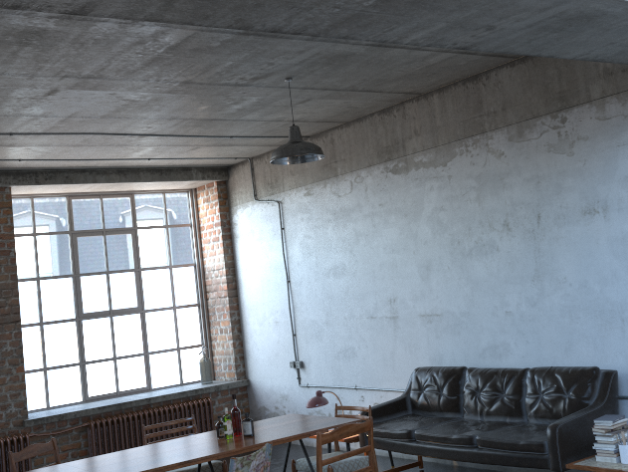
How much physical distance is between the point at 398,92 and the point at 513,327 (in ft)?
8.72

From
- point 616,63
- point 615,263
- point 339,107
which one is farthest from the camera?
point 339,107

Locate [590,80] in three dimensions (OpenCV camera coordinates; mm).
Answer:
(2402, -1351, 7502)

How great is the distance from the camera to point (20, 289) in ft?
39.3

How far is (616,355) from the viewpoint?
24.6 ft

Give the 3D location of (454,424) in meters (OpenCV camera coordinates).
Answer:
(1.29, 1.73, 8.17)

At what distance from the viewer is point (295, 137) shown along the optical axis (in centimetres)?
790

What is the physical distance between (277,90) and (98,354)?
224 inches

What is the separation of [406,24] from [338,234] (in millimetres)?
5810

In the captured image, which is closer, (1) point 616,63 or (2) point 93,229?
(1) point 616,63

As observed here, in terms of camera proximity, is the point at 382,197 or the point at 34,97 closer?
the point at 34,97

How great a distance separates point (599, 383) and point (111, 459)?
396 cm

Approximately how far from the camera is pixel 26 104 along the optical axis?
7892mm

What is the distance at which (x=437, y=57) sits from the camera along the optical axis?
25.6 ft

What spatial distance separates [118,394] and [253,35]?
7378 mm

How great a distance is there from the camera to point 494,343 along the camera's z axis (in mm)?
8689

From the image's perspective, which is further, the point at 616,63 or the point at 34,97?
the point at 34,97

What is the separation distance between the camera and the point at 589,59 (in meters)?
6.44

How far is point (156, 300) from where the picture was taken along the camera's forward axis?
1302 centimetres

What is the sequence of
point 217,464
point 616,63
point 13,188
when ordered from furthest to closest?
point 13,188 → point 217,464 → point 616,63

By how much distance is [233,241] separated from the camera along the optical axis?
12.9 meters

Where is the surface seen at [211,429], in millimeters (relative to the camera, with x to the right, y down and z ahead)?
(-1386, 2621, 12255)

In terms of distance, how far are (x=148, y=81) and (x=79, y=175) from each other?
14.7 feet
